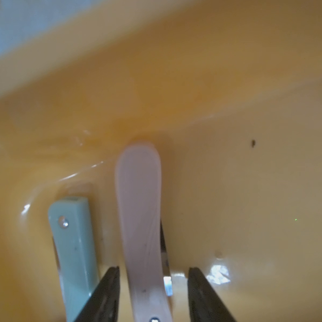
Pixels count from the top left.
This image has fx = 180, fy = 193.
**Question:** Should the end effector go left or right so it's aligned with the teal folded knife at pixel (74, 245)?
A) left
B) right
**Answer:** A

**Question:** In its own camera frame, must the tool tip rise or drop to point straight at the teal folded knife at pixel (74, 245)?
A) down
B) up
**Answer:** B

